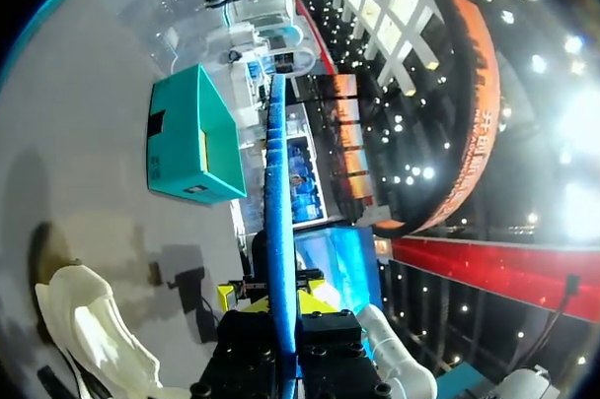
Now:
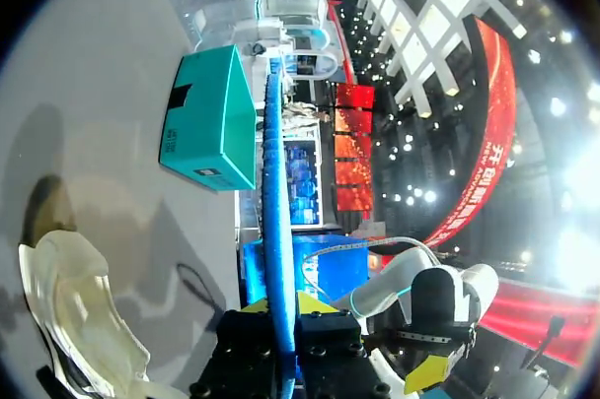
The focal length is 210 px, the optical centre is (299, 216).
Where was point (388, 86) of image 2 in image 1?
[369, 70]
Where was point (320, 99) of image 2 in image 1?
[304, 95]
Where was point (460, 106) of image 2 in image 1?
[443, 79]
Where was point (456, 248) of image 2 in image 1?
[463, 220]
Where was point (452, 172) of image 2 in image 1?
[447, 146]
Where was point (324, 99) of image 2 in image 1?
[308, 94]
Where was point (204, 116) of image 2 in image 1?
[181, 138]
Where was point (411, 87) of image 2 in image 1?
[391, 67]
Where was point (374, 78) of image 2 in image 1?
[354, 64]
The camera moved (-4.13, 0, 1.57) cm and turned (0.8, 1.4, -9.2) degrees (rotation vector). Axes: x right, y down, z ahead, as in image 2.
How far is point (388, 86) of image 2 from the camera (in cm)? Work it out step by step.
Match in image 1: (369, 70)
Lens distortion: too large to triangulate
Estimated depth ≈ 582.7 cm
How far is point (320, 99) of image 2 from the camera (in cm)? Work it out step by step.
Match in image 1: (304, 95)
Lens distortion: too large to triangulate
Estimated depth ≈ 628.7 cm
